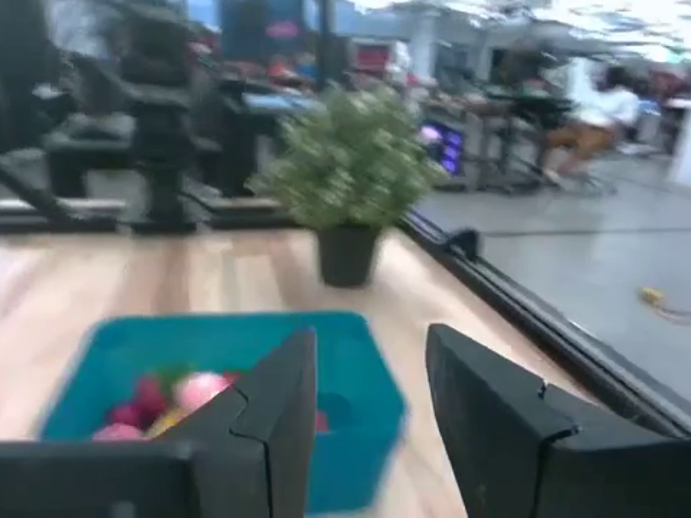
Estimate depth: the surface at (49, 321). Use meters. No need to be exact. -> 0.43 meters.
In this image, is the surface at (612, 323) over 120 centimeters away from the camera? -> yes
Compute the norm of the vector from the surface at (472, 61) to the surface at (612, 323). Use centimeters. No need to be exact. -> Around 331 centimeters, point to point.
